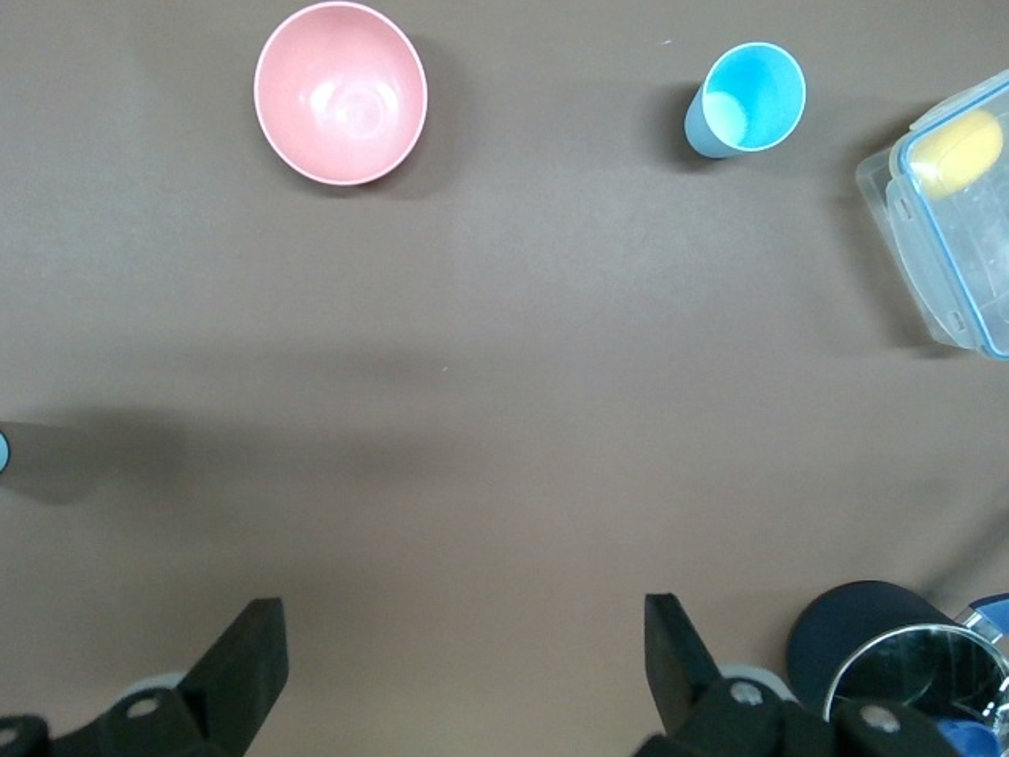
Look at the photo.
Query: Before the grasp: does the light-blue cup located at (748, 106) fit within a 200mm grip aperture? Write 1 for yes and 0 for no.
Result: 1
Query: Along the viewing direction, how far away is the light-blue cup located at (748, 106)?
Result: 516mm
